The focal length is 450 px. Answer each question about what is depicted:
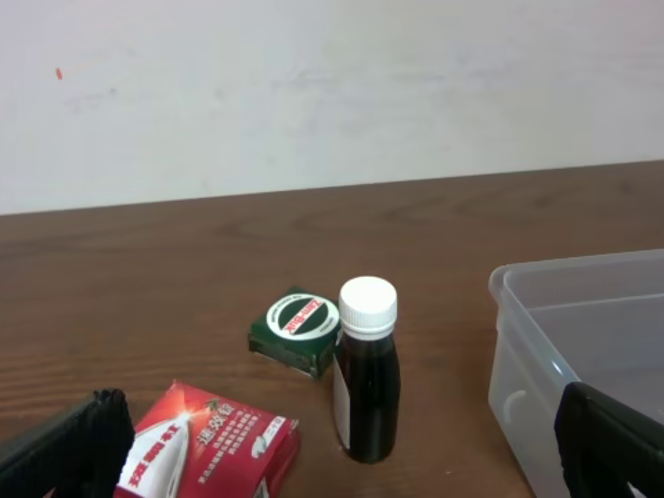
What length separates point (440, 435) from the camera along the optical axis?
0.285 meters

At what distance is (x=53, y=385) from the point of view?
331 mm

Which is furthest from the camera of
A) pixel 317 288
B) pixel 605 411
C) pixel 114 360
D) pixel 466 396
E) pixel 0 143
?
pixel 0 143

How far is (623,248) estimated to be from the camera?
471 mm

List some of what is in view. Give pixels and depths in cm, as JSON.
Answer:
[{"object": "red box", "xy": [208, 443], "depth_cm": 24.4}, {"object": "pale wall", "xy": [329, 96], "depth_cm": 55.2}, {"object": "white cap", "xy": [368, 306], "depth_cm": 22.3}, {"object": "green box", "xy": [299, 328], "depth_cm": 33.8}]

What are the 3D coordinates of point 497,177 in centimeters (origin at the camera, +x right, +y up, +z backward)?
(23.6, 10.2, -64.2)

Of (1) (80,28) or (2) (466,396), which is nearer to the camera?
(2) (466,396)

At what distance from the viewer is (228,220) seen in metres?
0.553

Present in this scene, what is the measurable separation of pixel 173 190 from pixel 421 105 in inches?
13.36

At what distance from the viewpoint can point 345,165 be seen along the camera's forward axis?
23.73 inches

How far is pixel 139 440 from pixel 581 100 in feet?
2.128

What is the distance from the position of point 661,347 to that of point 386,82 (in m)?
0.404

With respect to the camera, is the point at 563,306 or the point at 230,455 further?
the point at 563,306

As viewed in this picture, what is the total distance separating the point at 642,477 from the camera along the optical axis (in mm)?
70

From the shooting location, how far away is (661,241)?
1.572 feet

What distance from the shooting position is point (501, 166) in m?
0.636

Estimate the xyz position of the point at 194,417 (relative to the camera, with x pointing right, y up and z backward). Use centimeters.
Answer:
(-8.0, -9.7, -25.9)

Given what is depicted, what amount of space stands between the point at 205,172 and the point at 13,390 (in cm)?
33.4
